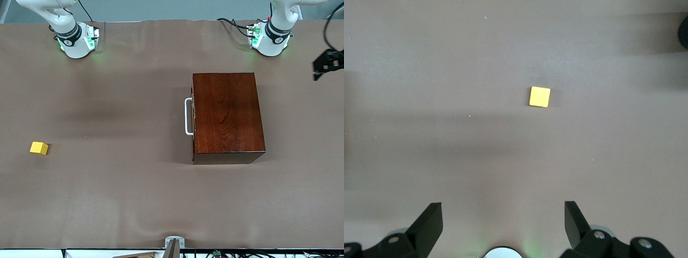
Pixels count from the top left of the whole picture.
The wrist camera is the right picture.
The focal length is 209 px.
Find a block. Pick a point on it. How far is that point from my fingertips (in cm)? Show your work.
Where the fingertips would meet: pixel (503, 205), depth: about 16.4 cm
Block: pixel (539, 96), depth: about 55.9 cm
Forward = object depth - fingertip depth = 55.9 - 16.4 = 39.5 cm
Right of the fingertips: about 7.1 cm
Down from the fingertips: about -14.8 cm
Total distance = sqrt(forward^2 + right^2 + down^2) = sqrt(39.5^2 + 7.1^2 + (-14.8)^2) = 42.8 cm
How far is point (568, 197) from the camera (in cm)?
66.6
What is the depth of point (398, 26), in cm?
58.0
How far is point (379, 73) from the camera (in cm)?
61.2
